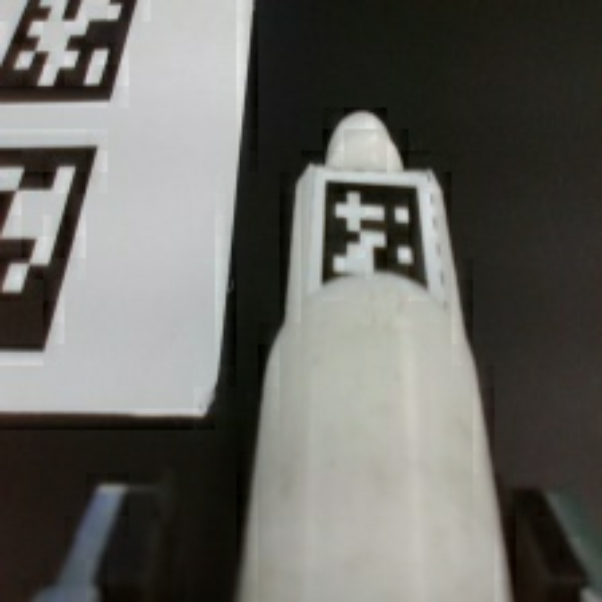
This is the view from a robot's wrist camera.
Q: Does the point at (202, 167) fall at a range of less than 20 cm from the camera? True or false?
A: True.
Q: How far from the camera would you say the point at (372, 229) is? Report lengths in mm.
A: 85 mm.
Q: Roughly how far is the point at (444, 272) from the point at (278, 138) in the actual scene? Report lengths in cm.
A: 8.2 cm.
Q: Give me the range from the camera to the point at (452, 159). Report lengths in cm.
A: 14.2 cm.
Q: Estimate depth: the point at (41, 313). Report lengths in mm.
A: 123 mm.
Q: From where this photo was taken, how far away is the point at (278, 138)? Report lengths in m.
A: 0.148 m.
